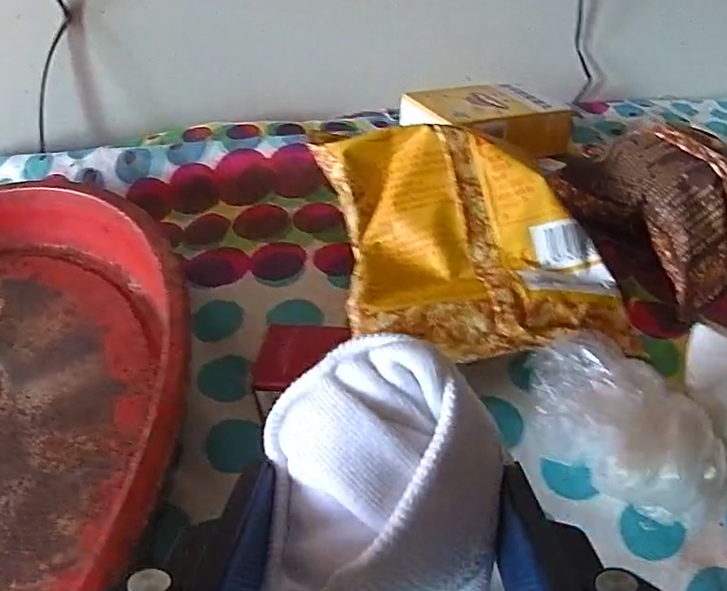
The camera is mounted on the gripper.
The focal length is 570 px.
Camera distance of pixel column 693, row 427 in cm? Return JSON. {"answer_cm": 15.2}
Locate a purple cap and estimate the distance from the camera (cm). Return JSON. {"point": null, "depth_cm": null}
Find a yellow snack bag and give the pixel. Return JSON. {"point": [466, 256]}
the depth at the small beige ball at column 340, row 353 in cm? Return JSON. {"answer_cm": null}
